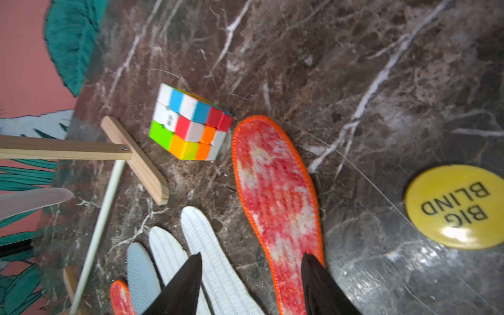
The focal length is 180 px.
end effector approach offset of the yellow disc = 31 millimetres
required lateral move for the yellow disc = Right
lateral correction for the red-orange insole at (x=273, y=180) = Right
